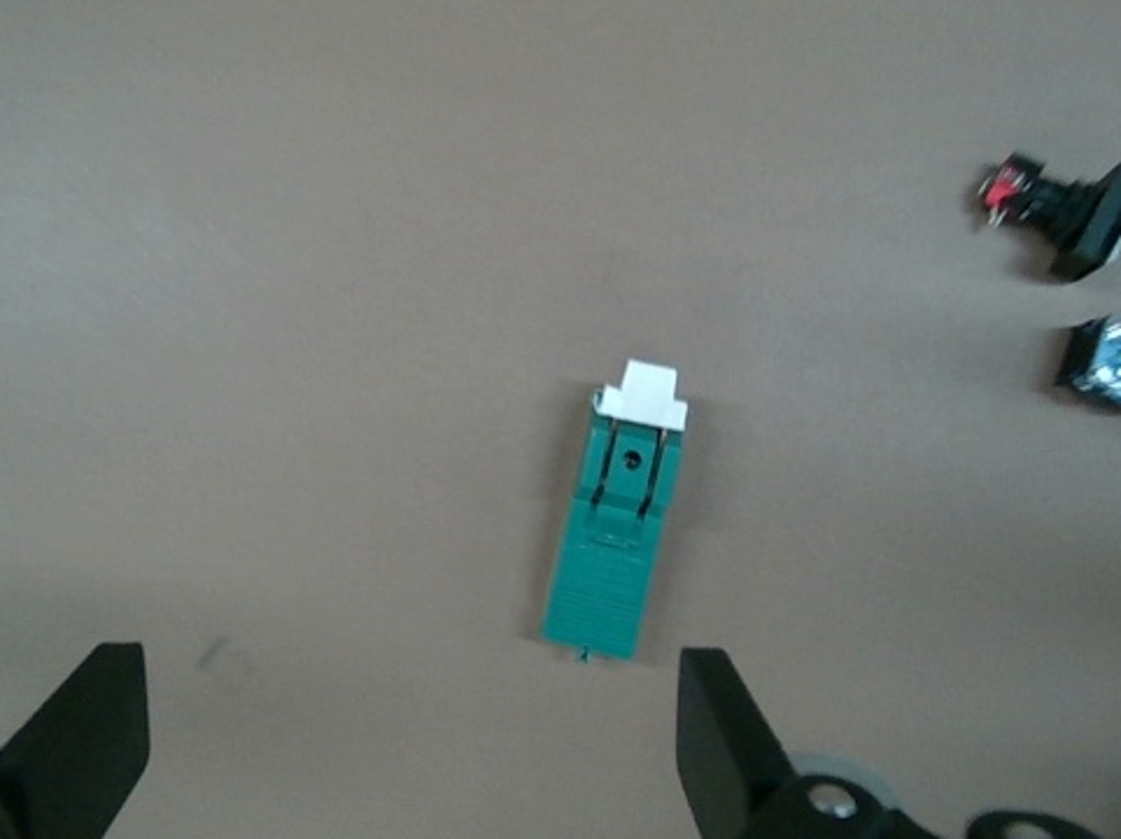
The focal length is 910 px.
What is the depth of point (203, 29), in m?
0.493
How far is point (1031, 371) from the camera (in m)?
0.443
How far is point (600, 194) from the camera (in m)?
0.468
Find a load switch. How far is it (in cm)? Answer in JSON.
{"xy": [618, 513], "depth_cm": 41.5}
